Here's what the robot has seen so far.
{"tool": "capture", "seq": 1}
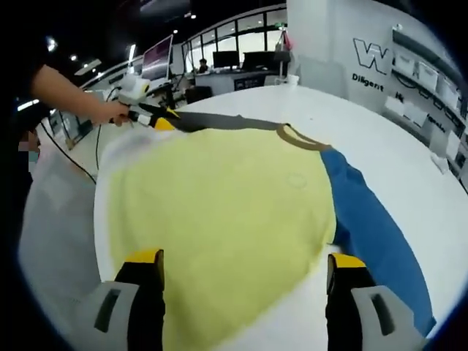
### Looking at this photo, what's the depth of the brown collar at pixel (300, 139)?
0.303 m

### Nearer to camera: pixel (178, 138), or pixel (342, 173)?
pixel (342, 173)

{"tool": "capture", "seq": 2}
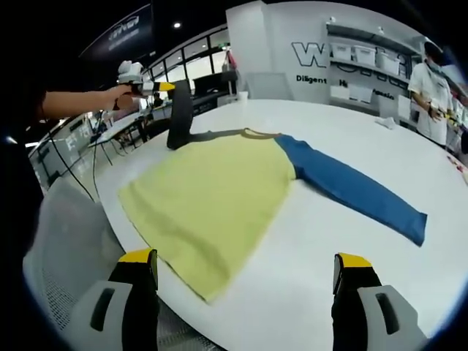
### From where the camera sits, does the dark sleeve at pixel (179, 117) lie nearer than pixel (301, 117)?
yes

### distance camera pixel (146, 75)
3.978 m

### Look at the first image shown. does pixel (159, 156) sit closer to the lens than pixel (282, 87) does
yes

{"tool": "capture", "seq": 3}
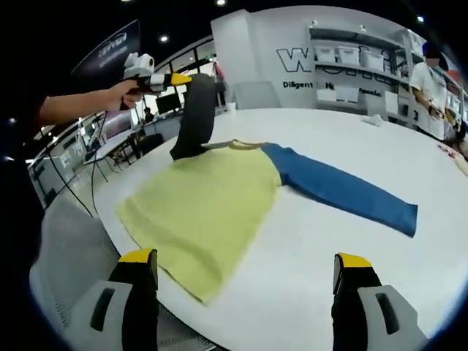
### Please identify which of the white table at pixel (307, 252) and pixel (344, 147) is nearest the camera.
the white table at pixel (307, 252)

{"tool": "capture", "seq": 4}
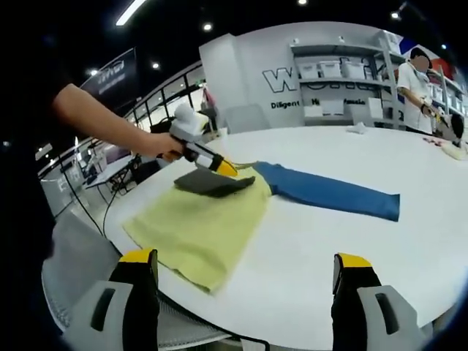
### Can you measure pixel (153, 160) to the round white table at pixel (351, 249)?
2.853 m

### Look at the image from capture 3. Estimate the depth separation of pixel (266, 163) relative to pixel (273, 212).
0.116 m

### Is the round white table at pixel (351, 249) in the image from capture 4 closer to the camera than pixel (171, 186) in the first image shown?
yes

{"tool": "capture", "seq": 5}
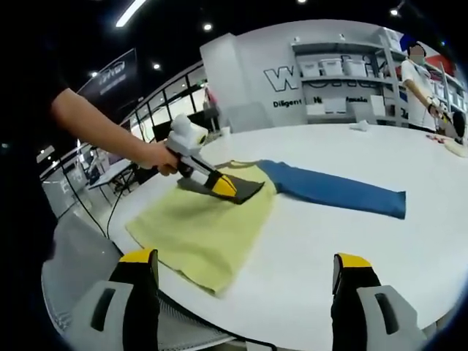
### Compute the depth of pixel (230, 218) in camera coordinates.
0.296 m

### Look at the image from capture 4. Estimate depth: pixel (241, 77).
2.283 m

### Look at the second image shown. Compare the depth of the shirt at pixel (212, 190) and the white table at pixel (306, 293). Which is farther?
the shirt

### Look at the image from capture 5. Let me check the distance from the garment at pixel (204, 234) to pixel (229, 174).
0.249 m

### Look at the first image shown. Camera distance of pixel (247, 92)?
0.673 m

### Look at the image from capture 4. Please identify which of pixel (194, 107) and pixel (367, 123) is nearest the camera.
pixel (367, 123)

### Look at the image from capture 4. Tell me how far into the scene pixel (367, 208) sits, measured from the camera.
0.222 m

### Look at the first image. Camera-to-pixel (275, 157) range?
0.263 m

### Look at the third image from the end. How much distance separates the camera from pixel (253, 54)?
1.900 m

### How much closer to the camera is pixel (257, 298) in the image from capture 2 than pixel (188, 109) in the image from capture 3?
0.194 m

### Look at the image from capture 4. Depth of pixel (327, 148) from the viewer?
0.548 m

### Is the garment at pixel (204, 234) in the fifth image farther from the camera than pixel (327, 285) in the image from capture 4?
yes

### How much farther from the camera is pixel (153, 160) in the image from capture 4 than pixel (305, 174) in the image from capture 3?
2.088 m

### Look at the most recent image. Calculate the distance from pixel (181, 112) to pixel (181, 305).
4.565 m

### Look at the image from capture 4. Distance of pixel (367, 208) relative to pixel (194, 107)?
4.194 m

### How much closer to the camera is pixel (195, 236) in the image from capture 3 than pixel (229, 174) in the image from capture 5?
0.262 m

